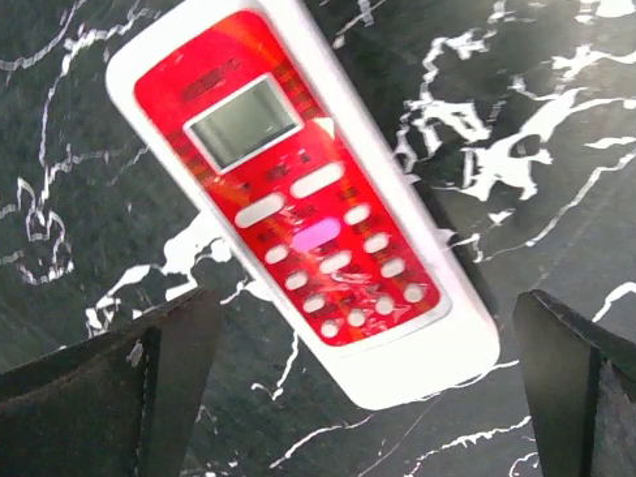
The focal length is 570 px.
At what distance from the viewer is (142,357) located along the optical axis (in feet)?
0.357

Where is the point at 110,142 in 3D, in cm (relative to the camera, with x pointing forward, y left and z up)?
(17.6, 6.0, 2.8)

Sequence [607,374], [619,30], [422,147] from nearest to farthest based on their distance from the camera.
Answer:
[607,374] → [619,30] → [422,147]

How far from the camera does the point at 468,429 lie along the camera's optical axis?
0.207 meters

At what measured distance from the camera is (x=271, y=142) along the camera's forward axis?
146mm

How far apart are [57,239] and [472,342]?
5.44 inches

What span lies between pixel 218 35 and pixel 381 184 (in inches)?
2.12

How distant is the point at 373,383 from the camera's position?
18.1 centimetres

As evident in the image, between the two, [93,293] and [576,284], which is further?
[93,293]

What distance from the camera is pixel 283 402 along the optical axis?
0.216 meters

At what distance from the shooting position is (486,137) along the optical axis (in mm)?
152

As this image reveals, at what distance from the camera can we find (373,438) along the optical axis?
21.8 cm

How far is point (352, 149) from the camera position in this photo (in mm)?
145

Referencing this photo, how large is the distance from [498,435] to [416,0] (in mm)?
156

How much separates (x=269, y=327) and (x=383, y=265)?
0.193 ft

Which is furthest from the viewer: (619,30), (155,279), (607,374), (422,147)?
(155,279)

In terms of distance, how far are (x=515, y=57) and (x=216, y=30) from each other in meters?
0.074

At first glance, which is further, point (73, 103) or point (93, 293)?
point (93, 293)

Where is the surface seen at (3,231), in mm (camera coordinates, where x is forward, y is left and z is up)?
(200, 102, 2)

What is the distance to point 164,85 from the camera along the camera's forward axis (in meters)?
0.145

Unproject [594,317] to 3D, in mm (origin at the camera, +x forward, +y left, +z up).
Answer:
(173, -90, -26)

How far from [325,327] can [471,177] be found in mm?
62
